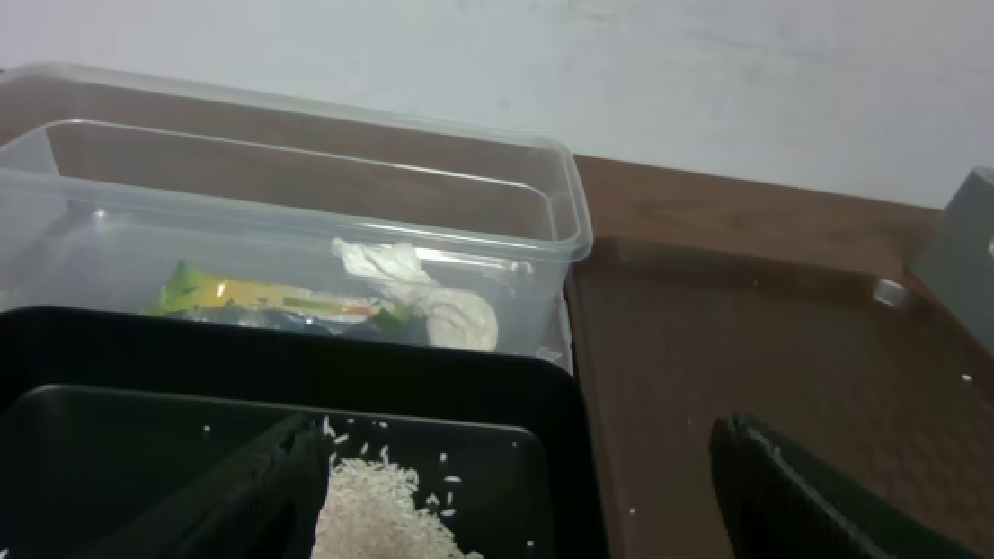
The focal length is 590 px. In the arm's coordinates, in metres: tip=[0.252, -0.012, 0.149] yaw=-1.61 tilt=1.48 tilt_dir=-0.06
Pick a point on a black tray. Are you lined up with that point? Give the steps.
Black tray: pixel (97, 403)
Where the gripper would land if lowered straight down: below the image
Error right in the image ≈ -0.165 m
Error up in the image ≈ 0.124 m
Image right, in the arm's axes = (cos(yaw), sin(yaw)) = (cos(-1.61), sin(-1.61)) = (-0.039, -0.999)
Image up, in the arm's axes = (-sin(yaw), cos(yaw)) = (0.999, -0.039)
Move = error right · image right + error up · image up = -0.165 · (-0.039, -0.999) + 0.124 · (0.999, -0.039) = (0.130, 0.160) m
Goal = tip + move = (0.252, -0.012) + (0.130, 0.160) = (0.382, 0.148) m
Distance to move = √(0.130² + 0.160²) = 0.206 m
Lined up (within 0.02 m)? 0.206 ≥ 0.02, so no
